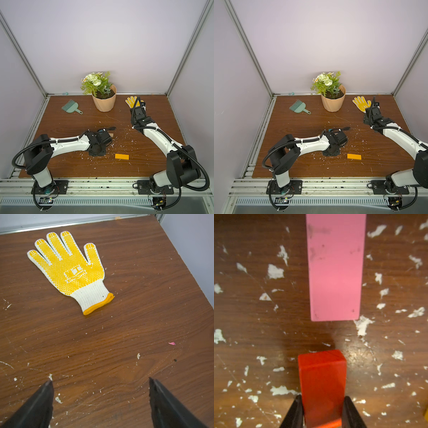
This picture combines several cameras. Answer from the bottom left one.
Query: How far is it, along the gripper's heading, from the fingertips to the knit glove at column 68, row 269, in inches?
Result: 9.7 in
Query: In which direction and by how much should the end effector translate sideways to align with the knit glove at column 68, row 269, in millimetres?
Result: left 71 mm
